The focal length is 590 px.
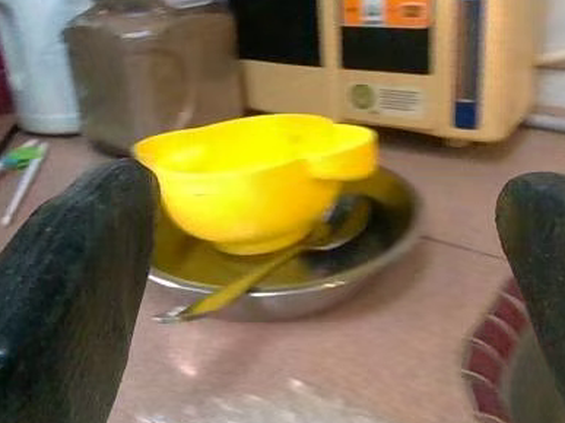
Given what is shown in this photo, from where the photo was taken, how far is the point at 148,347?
0.862ft

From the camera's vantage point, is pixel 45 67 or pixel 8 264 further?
pixel 45 67

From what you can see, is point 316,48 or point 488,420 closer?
point 488,420

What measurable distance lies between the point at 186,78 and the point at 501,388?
0.975 ft

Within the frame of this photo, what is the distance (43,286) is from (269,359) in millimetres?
196

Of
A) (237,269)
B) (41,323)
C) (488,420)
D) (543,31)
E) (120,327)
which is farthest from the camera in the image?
(543,31)

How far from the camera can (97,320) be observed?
0.244ft

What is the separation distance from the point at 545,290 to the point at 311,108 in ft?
1.23

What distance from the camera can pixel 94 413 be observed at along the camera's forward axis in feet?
0.25

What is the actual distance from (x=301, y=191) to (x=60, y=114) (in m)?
0.31

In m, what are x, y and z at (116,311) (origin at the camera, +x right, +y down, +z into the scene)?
(-0.023, 0.014, 0.082)

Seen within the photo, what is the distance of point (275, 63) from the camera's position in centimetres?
45.5

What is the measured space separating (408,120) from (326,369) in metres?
0.22

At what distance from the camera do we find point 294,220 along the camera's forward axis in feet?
0.96

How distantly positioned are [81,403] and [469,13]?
35.1 cm

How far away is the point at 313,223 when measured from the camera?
0.31 metres

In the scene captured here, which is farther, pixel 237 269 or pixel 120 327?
pixel 237 269

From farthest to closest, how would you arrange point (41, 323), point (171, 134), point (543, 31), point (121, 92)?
point (543, 31), point (121, 92), point (171, 134), point (41, 323)

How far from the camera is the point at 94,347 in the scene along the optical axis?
0.07 meters

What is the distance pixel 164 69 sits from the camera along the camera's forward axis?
0.41 m

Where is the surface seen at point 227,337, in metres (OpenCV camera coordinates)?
(-0.025, 0.055, 0.264)

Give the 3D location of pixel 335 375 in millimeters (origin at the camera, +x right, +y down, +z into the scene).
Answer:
(21, 65, 241)

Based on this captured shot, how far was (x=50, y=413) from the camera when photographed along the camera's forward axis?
0.210 feet
